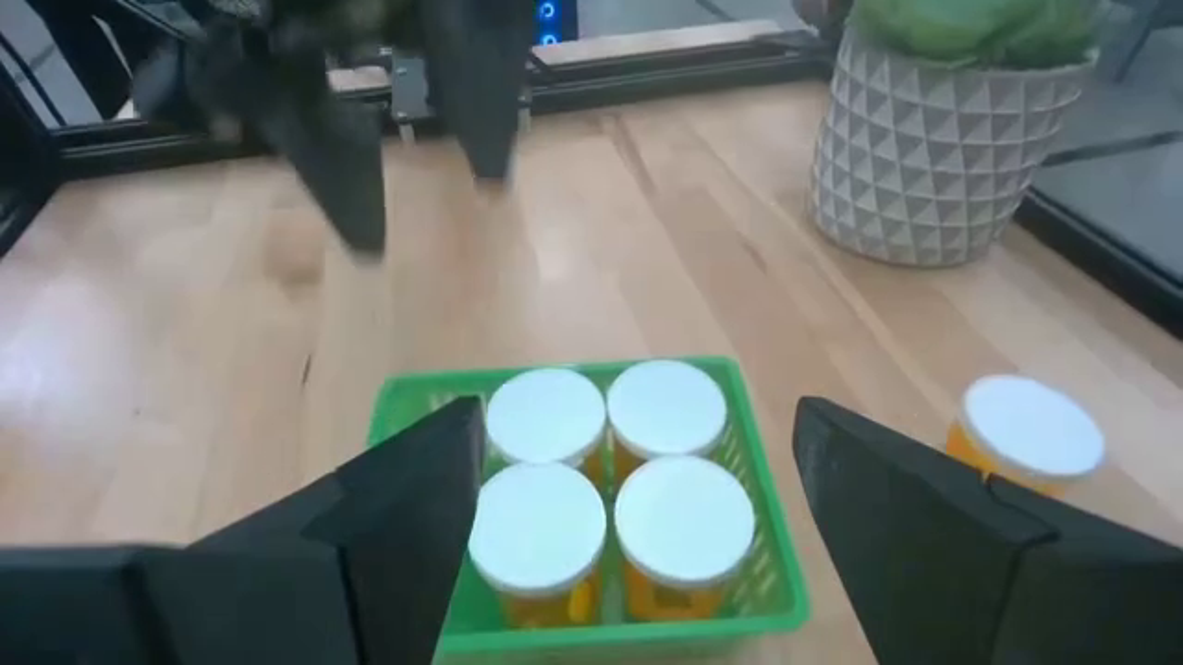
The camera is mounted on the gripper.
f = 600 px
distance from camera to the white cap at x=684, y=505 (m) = 0.194
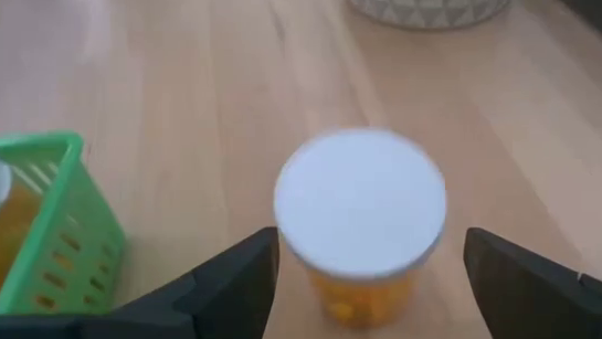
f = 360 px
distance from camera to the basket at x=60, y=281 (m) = 0.115
